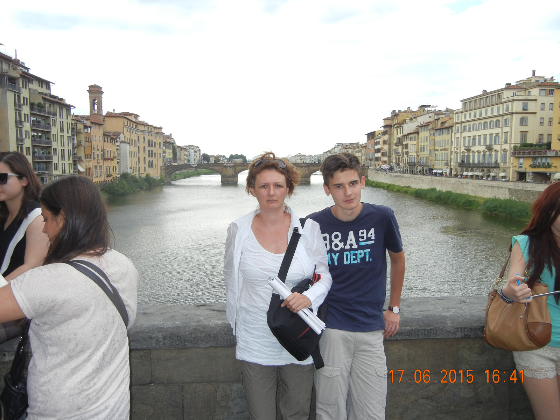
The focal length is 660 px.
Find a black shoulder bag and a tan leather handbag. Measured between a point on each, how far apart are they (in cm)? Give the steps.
Black shoulder bag: pixel (291, 320), depth ≈ 302.0 cm
Tan leather handbag: pixel (517, 320), depth ≈ 308.6 cm
Gap across the image ≈ 106.5 cm
Depth gap = 308.6 - 302.0 = 6.6 cm
Total distance = √(gap across the image² + depth gap²) = √(106.5² + 6.6²) = 106.7 cm
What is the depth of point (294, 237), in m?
3.06
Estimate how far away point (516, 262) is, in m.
3.11
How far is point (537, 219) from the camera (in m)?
3.11
